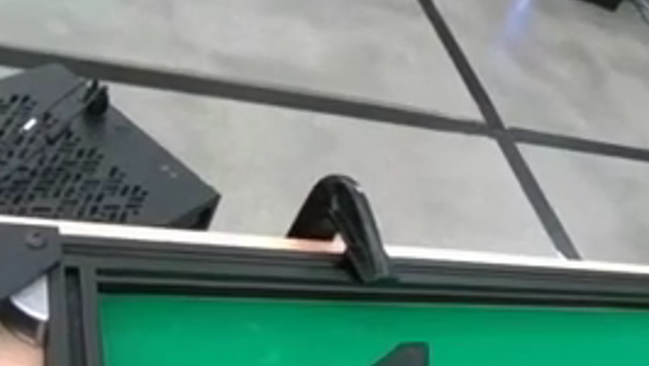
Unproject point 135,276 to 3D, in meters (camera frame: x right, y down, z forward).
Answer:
(-0.087, 0.046, 0.398)

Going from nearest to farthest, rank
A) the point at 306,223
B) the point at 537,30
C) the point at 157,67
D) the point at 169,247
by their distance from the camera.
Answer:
1. the point at 169,247
2. the point at 306,223
3. the point at 157,67
4. the point at 537,30

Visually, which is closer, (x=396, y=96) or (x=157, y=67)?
(x=157, y=67)

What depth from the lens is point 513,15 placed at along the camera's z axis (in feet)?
9.822

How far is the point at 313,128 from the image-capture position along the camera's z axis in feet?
6.614

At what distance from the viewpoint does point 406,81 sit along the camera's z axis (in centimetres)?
234.3

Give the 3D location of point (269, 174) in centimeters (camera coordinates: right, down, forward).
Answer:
(-11.3, -1.6, 182.9)

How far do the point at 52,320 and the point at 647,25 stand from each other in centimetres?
364.2

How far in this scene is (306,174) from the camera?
1.873 m

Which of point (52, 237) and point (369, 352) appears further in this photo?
point (369, 352)

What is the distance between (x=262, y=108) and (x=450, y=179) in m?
0.502

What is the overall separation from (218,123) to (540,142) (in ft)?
3.303

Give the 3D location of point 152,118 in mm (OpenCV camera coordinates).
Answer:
(-360, -136, 1837)

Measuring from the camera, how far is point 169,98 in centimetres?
190.7

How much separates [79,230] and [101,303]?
37mm

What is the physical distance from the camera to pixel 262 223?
170.6cm

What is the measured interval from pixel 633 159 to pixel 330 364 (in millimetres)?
2349

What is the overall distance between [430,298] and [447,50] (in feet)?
7.253

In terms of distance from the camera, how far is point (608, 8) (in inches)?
136.01

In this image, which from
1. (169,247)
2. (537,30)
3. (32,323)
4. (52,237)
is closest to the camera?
(32,323)

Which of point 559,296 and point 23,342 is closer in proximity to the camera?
point 23,342

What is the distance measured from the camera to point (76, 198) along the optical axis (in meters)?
0.810

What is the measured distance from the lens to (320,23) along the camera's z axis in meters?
2.411
